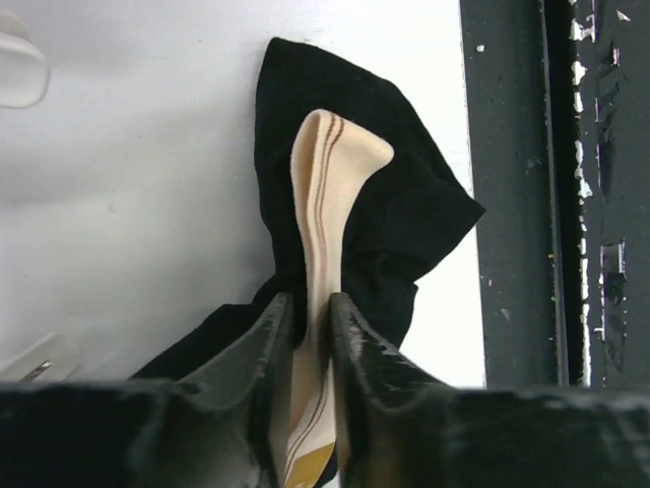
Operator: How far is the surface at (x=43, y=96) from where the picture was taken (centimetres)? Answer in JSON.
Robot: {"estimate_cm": 17.0}
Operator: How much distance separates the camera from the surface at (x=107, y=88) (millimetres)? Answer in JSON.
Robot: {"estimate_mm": 172}
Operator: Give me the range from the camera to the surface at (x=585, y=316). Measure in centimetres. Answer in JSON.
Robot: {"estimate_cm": 20.0}
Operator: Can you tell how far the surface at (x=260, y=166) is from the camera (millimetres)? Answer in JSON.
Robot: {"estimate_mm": 166}
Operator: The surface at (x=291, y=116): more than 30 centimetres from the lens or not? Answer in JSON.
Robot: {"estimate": false}
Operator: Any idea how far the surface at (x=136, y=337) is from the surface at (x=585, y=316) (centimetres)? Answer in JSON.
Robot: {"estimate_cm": 19.9}
